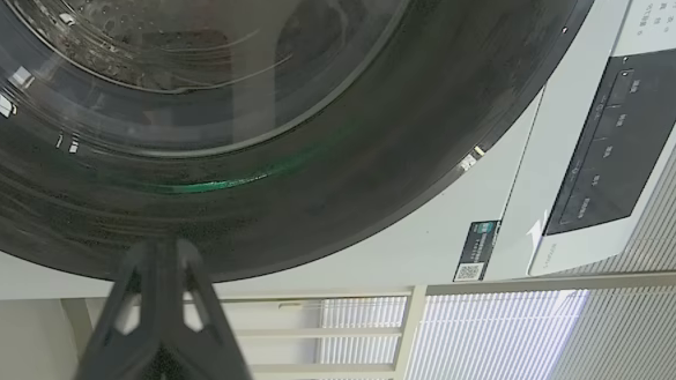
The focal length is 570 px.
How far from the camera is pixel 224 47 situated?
38.4 centimetres

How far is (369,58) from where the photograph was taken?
1.252 ft

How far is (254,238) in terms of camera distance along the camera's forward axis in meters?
0.42

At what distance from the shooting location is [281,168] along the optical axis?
412 millimetres

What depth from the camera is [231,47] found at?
0.38m

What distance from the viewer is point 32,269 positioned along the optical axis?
1.291 feet
